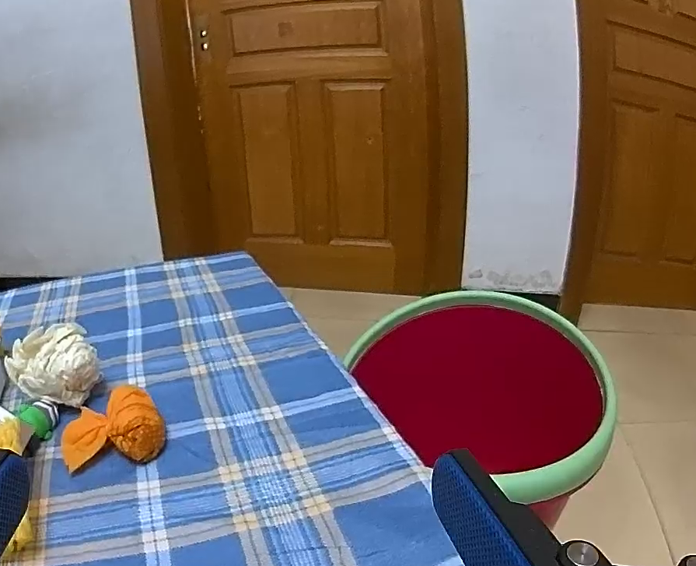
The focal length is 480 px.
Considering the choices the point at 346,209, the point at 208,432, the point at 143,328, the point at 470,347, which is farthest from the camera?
the point at 346,209

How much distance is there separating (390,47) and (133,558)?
1.535 metres

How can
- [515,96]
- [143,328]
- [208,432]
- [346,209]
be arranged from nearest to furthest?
[208,432], [143,328], [515,96], [346,209]

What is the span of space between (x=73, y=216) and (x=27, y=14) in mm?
773

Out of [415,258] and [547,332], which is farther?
[415,258]

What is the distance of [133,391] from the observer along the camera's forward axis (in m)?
0.274

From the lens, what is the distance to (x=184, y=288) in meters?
0.484

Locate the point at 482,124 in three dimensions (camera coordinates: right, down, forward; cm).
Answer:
(40.0, -44.7, 129.2)

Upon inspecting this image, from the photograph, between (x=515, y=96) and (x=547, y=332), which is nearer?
(x=547, y=332)

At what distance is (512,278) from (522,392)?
106.6 cm

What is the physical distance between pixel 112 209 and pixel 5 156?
50.5 cm

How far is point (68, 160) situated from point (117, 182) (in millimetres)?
206

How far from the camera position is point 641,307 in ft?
5.452

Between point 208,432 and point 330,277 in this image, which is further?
point 330,277

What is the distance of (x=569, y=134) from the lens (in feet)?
4.191

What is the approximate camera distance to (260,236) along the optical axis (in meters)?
1.724

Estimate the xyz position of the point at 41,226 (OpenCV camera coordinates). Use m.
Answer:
(-1.115, -0.230, 1.511)

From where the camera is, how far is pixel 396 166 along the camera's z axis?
5.167ft

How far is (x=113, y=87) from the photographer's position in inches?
51.20

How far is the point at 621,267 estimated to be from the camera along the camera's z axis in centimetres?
161.2

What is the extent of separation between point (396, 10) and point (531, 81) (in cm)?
47.5

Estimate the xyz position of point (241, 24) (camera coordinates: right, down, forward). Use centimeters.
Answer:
(-31.0, -87.2, 142.3)

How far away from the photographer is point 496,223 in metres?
1.407
